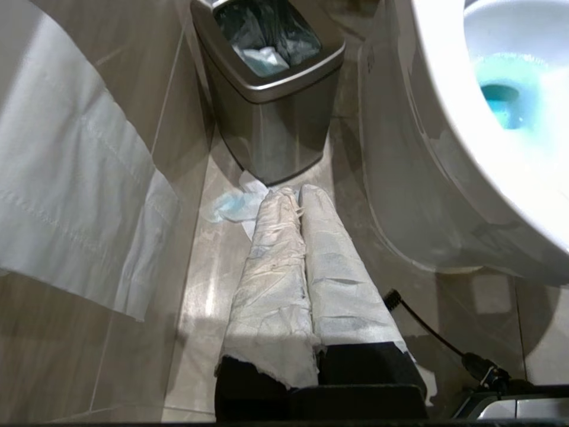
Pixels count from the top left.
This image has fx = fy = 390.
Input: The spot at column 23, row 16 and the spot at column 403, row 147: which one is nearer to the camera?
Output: spot at column 23, row 16
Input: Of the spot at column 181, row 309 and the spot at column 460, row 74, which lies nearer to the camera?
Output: spot at column 460, row 74
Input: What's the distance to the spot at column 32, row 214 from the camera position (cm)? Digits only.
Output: 14.9
